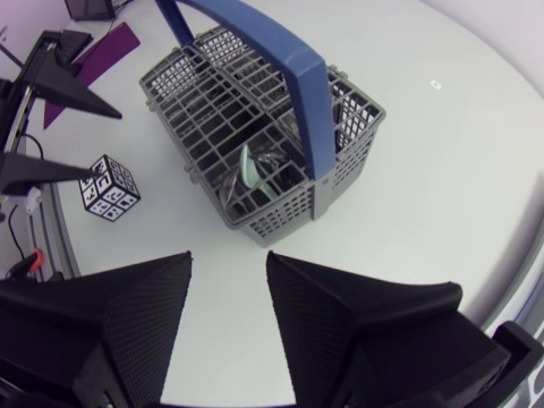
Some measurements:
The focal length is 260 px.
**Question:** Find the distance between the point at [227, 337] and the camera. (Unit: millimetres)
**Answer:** 256

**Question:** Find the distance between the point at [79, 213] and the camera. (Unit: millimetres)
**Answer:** 343

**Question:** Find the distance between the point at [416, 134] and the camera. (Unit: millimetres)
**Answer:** 294

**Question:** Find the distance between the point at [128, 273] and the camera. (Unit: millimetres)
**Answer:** 73

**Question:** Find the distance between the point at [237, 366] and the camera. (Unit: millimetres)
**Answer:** 244

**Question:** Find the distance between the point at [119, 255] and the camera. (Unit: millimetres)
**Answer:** 308

